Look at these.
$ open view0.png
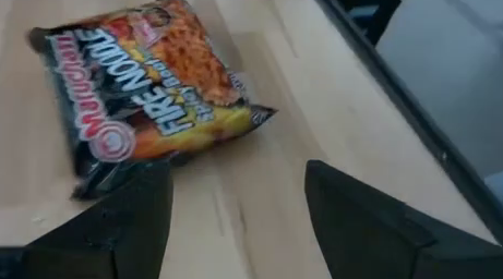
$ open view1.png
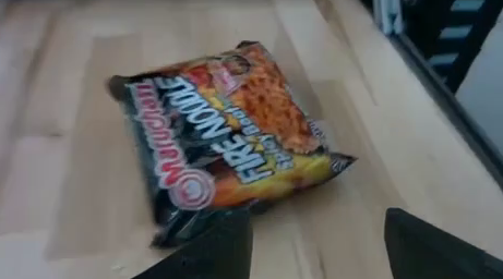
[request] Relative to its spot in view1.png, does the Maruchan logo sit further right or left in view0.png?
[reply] left
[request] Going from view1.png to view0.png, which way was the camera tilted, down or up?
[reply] down
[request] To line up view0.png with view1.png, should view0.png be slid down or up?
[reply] down
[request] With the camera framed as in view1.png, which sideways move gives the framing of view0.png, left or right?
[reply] right
